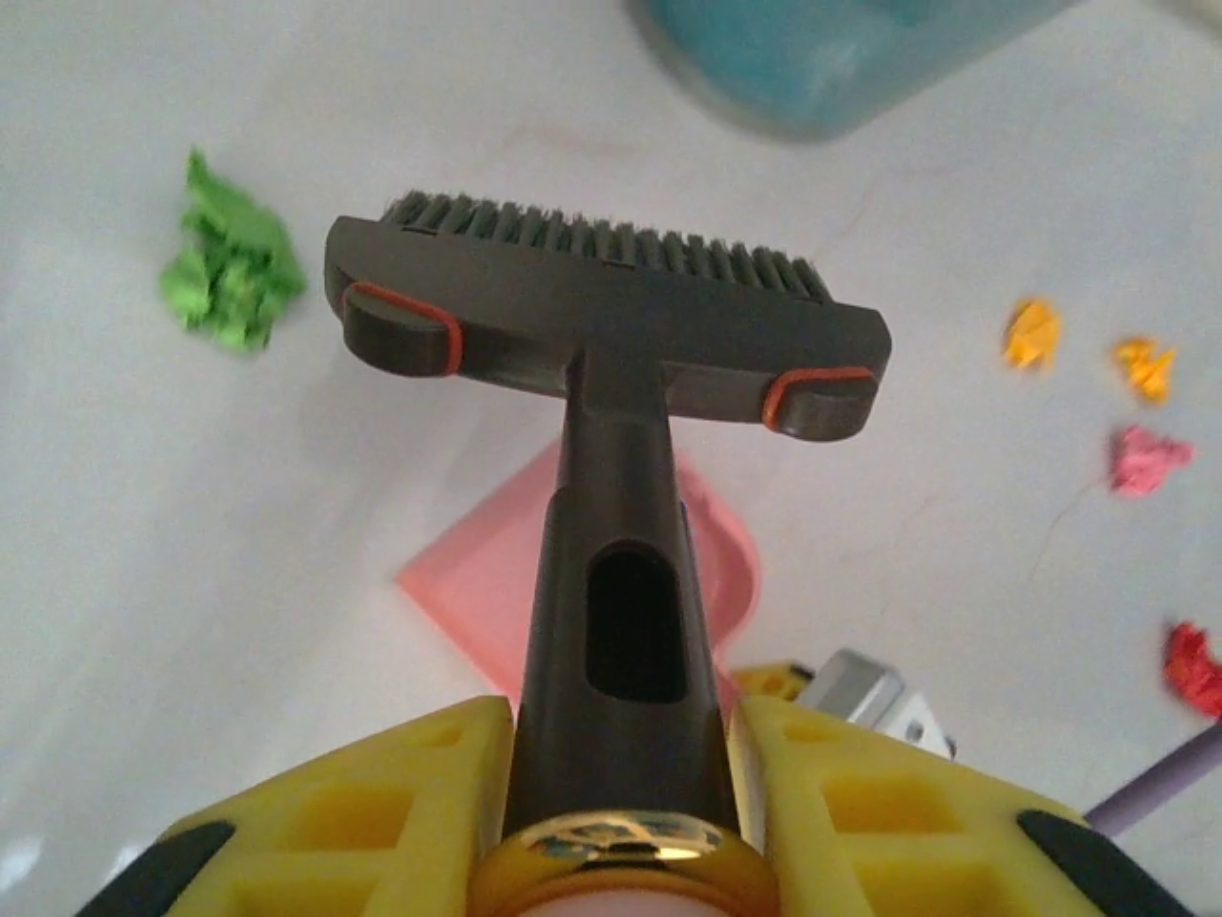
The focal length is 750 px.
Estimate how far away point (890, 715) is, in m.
0.25
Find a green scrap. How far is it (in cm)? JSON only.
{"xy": [230, 258], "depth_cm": 29.6}
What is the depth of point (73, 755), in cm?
28.1
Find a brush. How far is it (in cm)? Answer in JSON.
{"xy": [602, 354], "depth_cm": 15.9}
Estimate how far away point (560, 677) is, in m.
0.09
